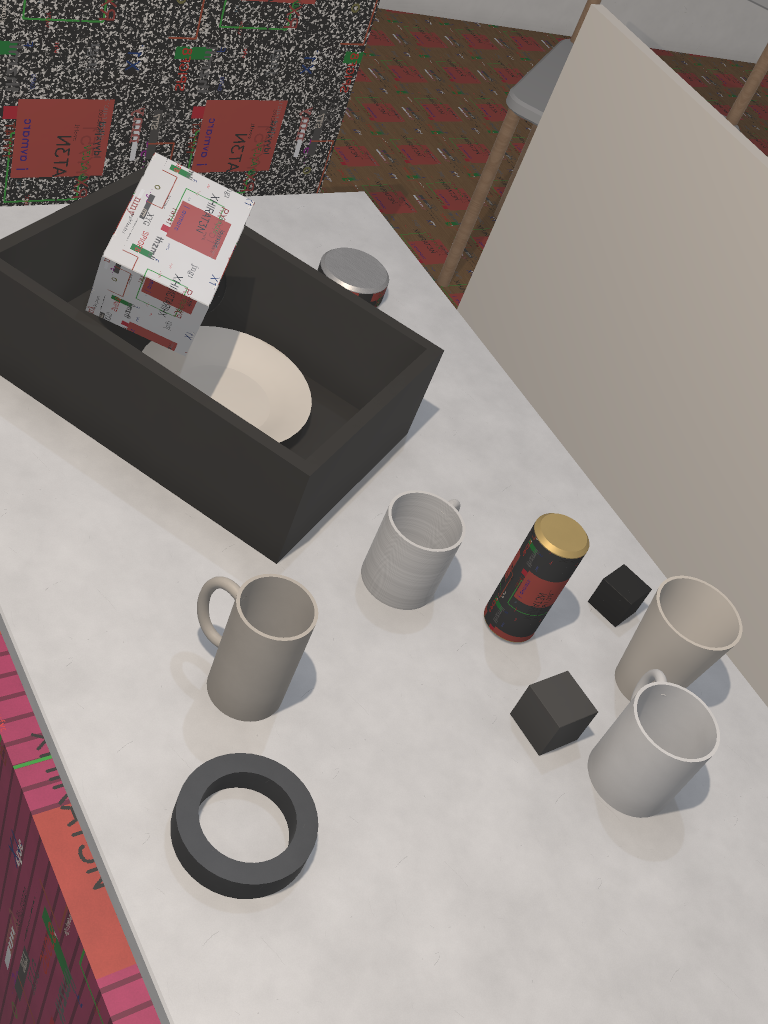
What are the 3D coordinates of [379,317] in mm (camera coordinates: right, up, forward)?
(-5, 198, 1239)

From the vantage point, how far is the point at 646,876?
1.02 m

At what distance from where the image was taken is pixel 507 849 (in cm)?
99.9

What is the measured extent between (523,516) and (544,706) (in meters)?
0.28

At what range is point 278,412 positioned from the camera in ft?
4.13

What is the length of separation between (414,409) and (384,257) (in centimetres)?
33.9

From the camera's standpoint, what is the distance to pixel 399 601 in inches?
44.62

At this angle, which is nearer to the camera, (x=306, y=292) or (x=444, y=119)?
(x=306, y=292)

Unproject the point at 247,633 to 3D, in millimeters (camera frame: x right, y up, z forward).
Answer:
(-105, -93, 932)

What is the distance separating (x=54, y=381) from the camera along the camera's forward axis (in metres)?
1.15

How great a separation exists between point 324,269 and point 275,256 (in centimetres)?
16.6

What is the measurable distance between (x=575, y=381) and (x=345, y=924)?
101.7cm

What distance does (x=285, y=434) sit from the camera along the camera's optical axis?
1.22m

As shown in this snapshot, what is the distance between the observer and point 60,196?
1.53 m

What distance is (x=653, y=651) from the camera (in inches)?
43.26

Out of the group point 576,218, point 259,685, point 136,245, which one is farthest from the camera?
point 576,218

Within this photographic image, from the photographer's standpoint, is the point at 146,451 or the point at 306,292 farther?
the point at 306,292
